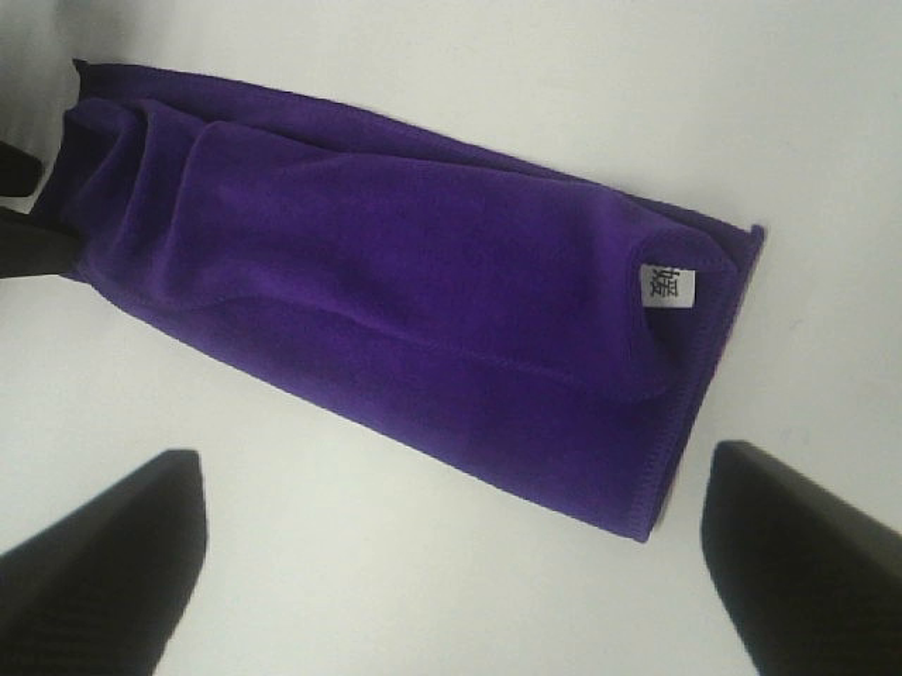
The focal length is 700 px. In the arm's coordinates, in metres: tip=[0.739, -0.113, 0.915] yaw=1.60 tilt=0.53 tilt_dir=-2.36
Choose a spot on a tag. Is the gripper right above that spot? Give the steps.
Tag: at (668, 288)
Where the gripper would land: (592, 403)
Gap right in the image: about 0.027 m
Gap up in the image: about 0.042 m
Image right, in the arm's axes = (cos(yaw), sin(yaw)) = (cos(1.60), sin(1.60)) = (-0.029, 1.000)
Image up, in the arm's axes = (-sin(yaw), cos(yaw)) = (-1.000, -0.029)
Move = gap right * image right + gap up * image up = 0.027 * (-0.029, 1.000) + 0.042 * (-1.000, -0.029) = (-0.043, 0.026) m
Target = tip + move = (0.739, -0.113) + (-0.043, 0.026) = (0.696, -0.087) m
Length of the move = sqrt((-0.043)^2 + 0.026^2) = 0.050 m
Lined up (within 0.02 m)? 0.050 >= 0.02, so no
